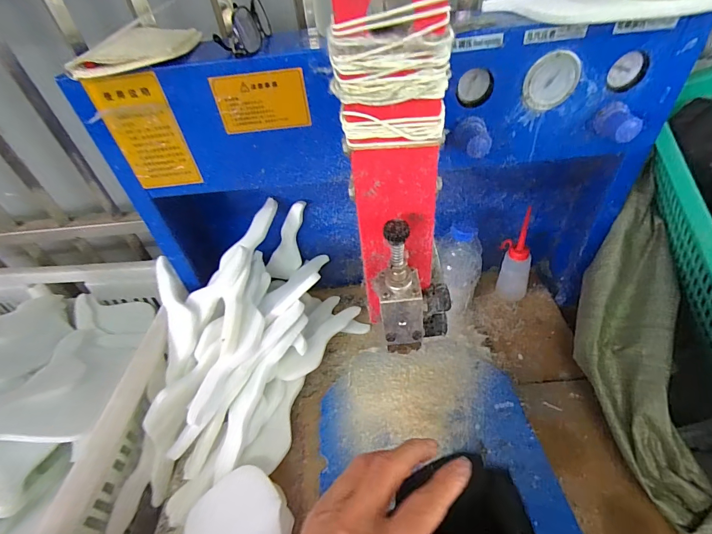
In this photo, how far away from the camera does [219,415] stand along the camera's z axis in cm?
48.4

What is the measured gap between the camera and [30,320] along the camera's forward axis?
2.056 ft

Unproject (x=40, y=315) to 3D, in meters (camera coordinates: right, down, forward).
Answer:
(-0.578, 0.089, 0.643)

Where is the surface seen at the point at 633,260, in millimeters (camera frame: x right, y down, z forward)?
(391, -9, 495)

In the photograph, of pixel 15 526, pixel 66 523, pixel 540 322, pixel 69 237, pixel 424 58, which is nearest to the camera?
pixel 424 58

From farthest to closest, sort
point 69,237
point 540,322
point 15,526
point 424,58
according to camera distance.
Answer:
point 69,237, point 540,322, point 15,526, point 424,58

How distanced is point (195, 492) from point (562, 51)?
669 millimetres

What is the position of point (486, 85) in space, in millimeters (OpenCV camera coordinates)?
(145, -203, 392)

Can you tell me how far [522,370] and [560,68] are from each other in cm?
41.6

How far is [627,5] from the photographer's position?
0.34 m

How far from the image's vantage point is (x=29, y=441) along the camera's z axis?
0.44 m

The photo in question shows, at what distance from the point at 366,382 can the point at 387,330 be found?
28.6 cm

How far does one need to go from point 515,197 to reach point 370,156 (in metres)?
0.47

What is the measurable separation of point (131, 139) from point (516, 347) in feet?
2.06

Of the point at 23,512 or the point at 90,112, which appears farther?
the point at 23,512

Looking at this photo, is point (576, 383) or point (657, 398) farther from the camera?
point (576, 383)

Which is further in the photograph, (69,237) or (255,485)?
(69,237)

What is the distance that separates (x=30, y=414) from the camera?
45.6cm

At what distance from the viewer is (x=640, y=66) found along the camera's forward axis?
38.1 centimetres

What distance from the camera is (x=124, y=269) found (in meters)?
0.71

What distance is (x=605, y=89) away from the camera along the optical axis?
0.39m

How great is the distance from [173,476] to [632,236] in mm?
739

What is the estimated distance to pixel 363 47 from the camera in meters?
0.18
